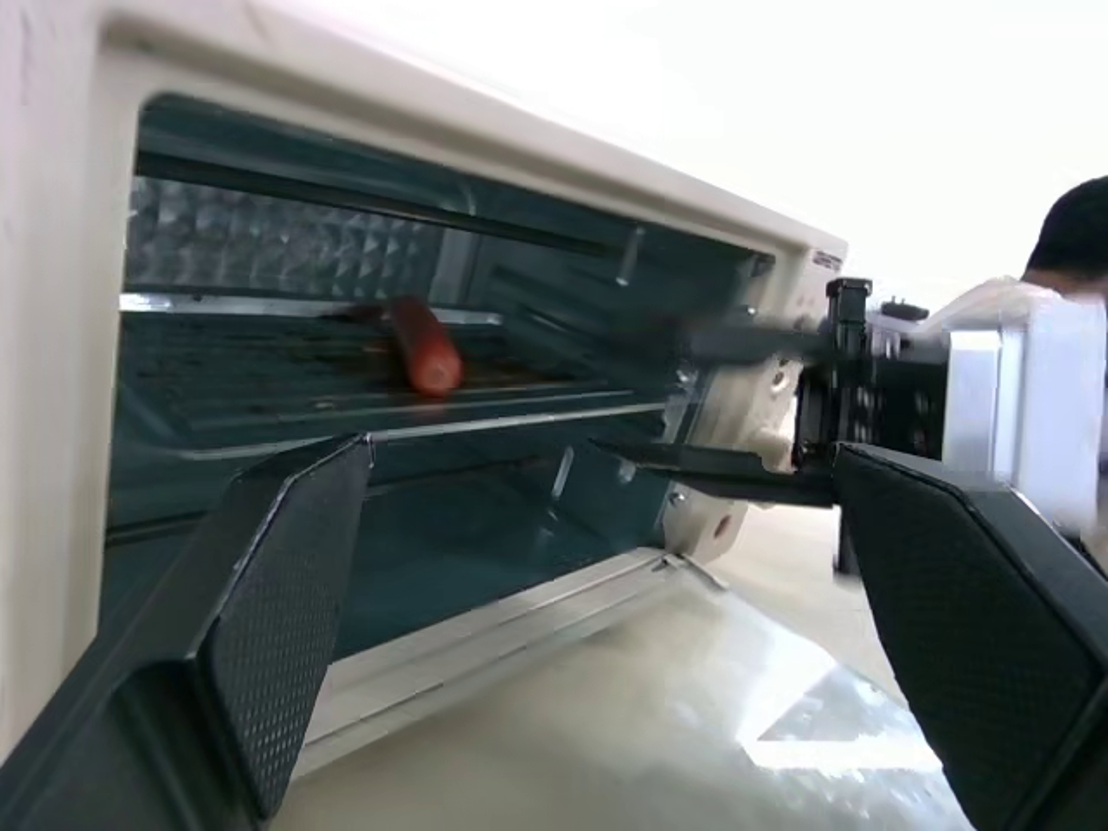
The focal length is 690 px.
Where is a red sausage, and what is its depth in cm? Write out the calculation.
Position in the image: (433, 362)
Edges: (402, 352), (449, 338)
Apparent span = √((449 - 402)² + (352 - 338)²) = 49 px
Physical span ≈ 1.9 cm
Depth = focal length × physical span / apparent span = 690 × 1.9 / 49 = 26.8 cm
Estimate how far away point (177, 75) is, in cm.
10.2
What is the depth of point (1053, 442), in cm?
12.8
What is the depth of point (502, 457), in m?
0.40
